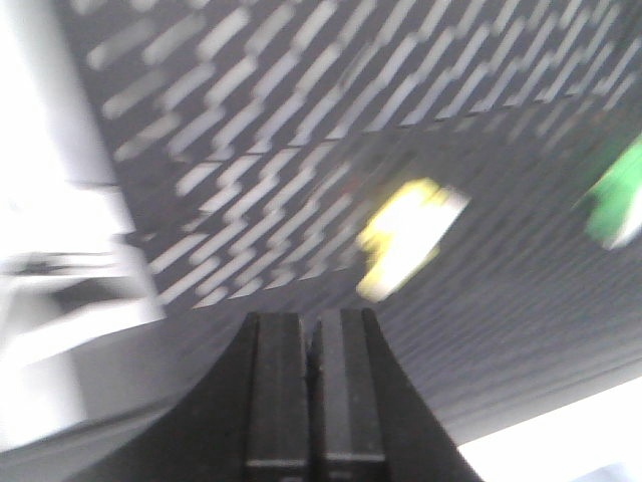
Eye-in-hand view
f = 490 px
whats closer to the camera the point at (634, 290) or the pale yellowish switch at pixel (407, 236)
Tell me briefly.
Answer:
That's the pale yellowish switch at pixel (407, 236).
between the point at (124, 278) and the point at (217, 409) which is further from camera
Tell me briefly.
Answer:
It's the point at (124, 278).
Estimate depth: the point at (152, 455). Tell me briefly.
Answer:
It's 65 millimetres away.
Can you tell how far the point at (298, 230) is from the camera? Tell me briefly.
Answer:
Looks like 220 millimetres.
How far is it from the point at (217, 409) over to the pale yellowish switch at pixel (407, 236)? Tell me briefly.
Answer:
My estimate is 172 millimetres.
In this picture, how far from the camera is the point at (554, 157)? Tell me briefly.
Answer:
Approximately 239 millimetres.
